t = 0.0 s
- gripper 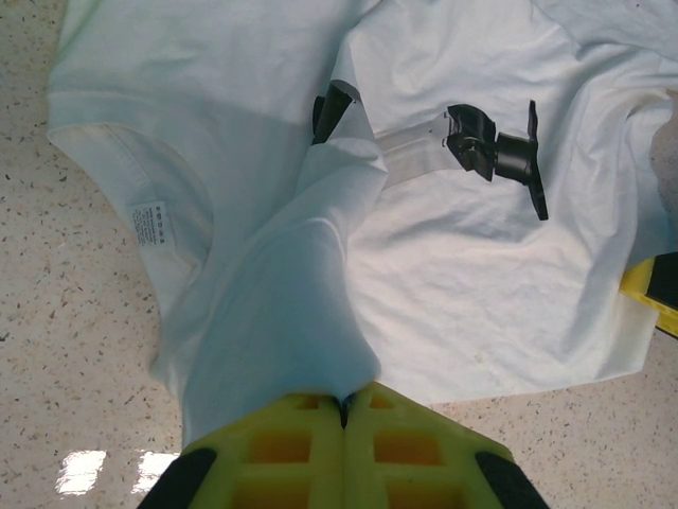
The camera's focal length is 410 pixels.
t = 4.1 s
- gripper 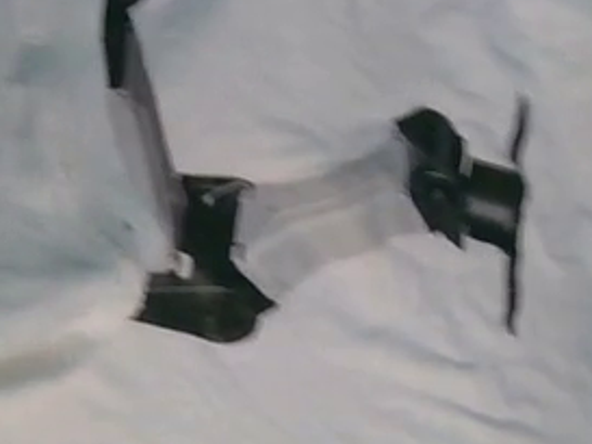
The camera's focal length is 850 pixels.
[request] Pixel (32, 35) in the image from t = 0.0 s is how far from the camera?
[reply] 9.9 in.
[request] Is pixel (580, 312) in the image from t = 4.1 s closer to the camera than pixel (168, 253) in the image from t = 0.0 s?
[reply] No.
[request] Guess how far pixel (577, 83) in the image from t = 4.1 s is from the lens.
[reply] 19.2 in.
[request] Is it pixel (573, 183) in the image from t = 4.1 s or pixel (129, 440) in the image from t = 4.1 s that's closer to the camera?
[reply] Pixel (129, 440) in the image from t = 4.1 s.
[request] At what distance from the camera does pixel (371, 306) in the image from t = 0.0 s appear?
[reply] 11.9 in.
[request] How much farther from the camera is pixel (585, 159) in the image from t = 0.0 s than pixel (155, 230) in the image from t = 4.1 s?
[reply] 3.2 in.
